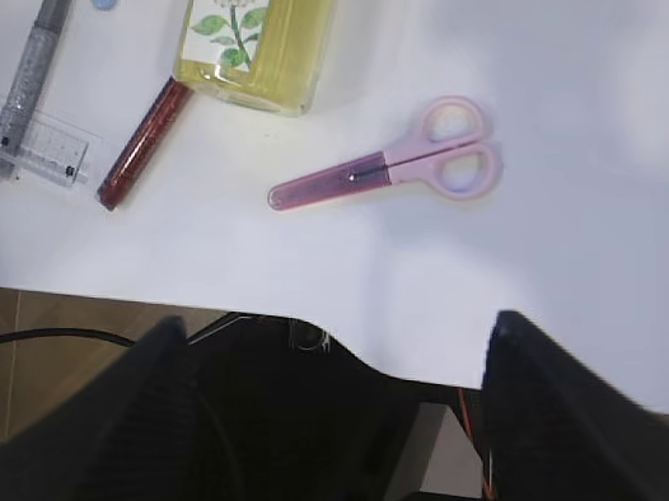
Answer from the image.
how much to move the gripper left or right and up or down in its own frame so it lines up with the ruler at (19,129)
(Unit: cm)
Move 18.9 cm left and 4.7 cm down.
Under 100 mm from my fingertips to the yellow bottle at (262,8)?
No.
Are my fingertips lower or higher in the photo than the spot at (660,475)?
The fingertips are higher in the photo.
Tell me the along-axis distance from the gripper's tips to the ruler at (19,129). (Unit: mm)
The ruler at (19,129) is 276 mm ahead.
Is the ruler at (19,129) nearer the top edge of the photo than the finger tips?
Yes.
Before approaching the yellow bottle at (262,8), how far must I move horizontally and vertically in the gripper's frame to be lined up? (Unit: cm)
Move 3.0 cm left and 3.4 cm up.
